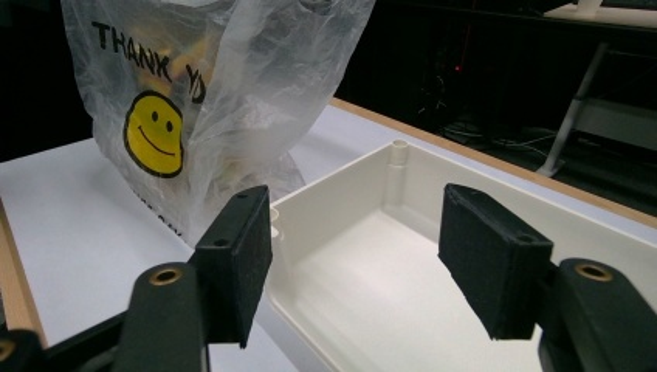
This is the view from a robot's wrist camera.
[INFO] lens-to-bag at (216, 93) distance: 26.7 cm
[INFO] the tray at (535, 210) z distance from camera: 28.9 cm
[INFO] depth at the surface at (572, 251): 27.8 cm
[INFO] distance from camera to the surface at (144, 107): 36.7 cm
